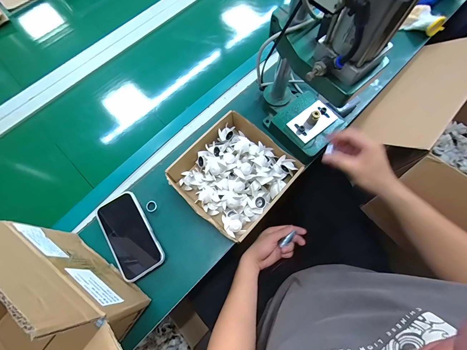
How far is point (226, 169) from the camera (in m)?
0.450
